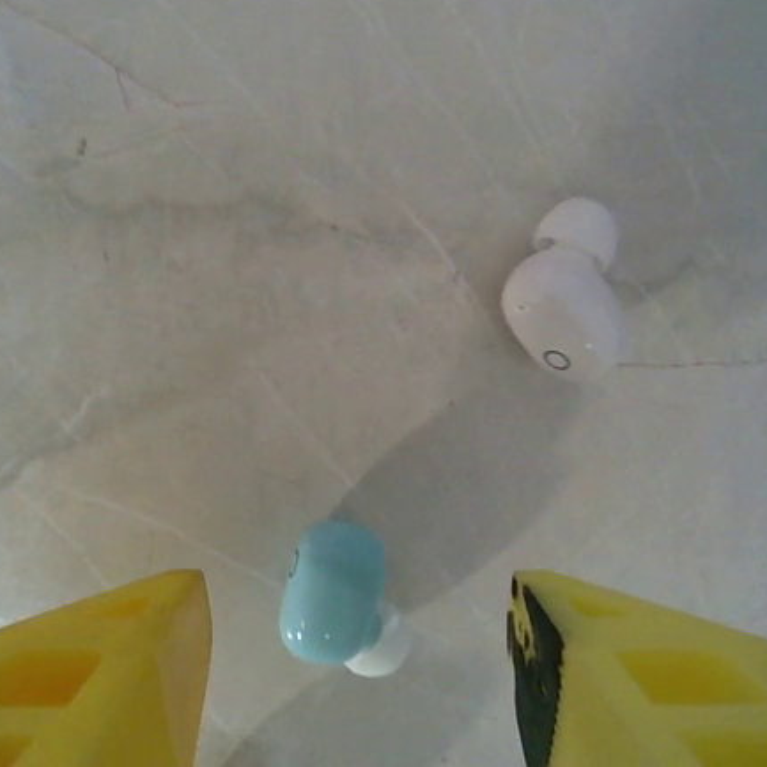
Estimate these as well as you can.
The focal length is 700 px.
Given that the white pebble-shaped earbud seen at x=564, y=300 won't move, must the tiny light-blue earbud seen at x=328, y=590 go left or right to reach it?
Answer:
right
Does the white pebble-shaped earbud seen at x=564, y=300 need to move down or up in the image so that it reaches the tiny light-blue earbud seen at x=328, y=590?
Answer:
down
